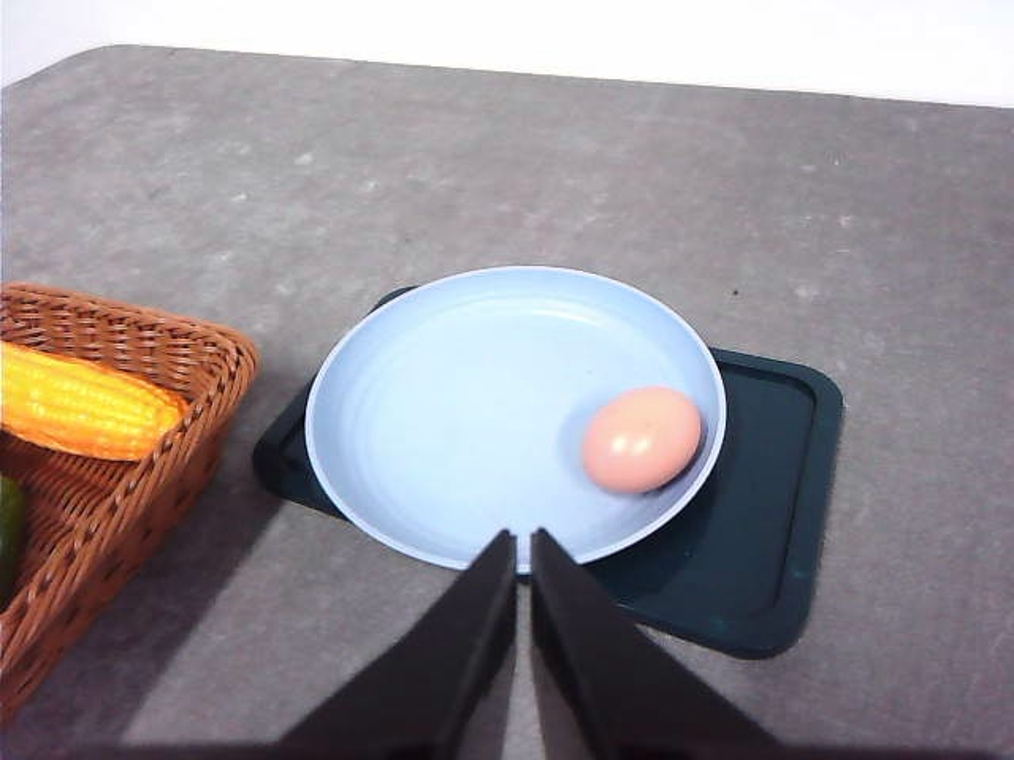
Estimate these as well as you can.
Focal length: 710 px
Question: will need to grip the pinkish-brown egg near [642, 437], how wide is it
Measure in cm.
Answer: 5.0 cm

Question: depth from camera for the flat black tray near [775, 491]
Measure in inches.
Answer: 12.8 in

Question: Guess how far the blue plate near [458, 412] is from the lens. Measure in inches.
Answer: 14.4 in

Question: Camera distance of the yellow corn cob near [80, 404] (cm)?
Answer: 33.0 cm

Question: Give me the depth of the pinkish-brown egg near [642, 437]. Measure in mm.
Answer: 301 mm

